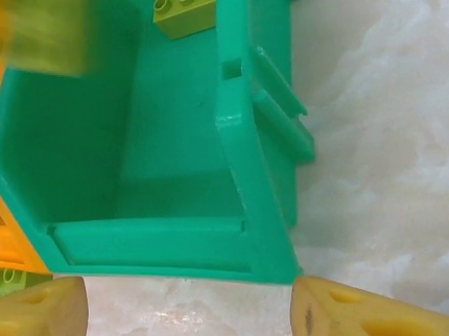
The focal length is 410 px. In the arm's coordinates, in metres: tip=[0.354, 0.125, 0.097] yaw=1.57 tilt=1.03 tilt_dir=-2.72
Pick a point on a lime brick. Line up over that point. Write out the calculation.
Lime brick: pixel (10, 279)
Where the gripper would land: (313, 313)
Error right in the image ≈ -0.162 m
Error up in the image ≈ 0.022 m
Image right, in the arm's axes = (cos(yaw), sin(yaw)) = (cos(1.57), sin(1.57)) = (0.001, 1.000)
Image up, in the arm's axes = (-sin(yaw), cos(yaw)) = (-1.000, 0.001)
Move = error right × image right + error up × image up = -0.162 × (0.001, 1.000) + 0.022 × (-1.000, 0.001) = (-0.022, -0.162) m
Target = tip + move = (0.354, 0.125) + (-0.022, -0.162) = (0.332, -0.037) m
Length of the move = √((-0.022)² + (-0.162)²) = 0.163 m
Already lined up (within 0.02 m)? 0.163 ≥ 0.02, so no
